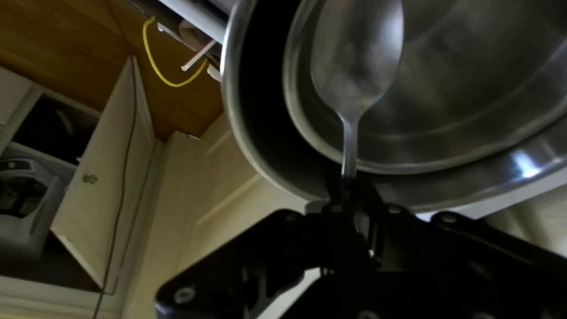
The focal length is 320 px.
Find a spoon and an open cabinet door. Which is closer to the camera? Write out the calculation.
Spoon: pixel (356, 58), depth ≈ 16.0 cm
Open cabinet door: pixel (104, 177), depth ≈ 92.3 cm
Compare the depths: 16.0 < 92.3
Closer: spoon
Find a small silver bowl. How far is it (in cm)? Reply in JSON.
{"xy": [447, 119], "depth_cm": 22.7}
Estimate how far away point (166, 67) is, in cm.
135.4
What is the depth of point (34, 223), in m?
1.024
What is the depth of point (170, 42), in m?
1.270
